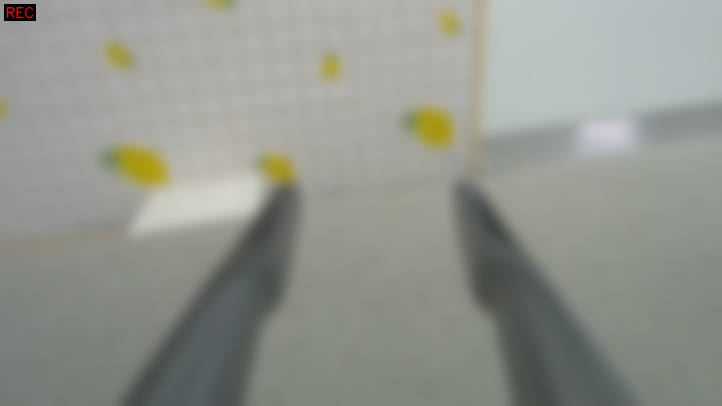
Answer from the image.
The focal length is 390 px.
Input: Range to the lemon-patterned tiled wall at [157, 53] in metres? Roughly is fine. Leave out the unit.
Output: 0.66
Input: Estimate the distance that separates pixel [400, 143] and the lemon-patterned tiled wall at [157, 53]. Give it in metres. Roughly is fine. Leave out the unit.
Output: 0.49
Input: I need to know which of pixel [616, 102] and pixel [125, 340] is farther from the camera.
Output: pixel [616, 102]
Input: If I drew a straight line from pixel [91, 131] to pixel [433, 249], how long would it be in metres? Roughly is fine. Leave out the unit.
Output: 0.73
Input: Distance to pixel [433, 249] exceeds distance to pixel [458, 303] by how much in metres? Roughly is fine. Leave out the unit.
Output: 0.04
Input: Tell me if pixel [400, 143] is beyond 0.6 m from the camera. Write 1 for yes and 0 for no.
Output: 1
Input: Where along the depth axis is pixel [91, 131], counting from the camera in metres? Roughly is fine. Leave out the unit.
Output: 0.71
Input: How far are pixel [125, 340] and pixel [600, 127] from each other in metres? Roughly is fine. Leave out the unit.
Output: 1.36
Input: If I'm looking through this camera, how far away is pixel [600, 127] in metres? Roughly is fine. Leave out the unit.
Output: 1.20
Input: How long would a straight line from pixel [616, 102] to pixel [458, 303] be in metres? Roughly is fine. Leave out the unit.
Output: 1.18
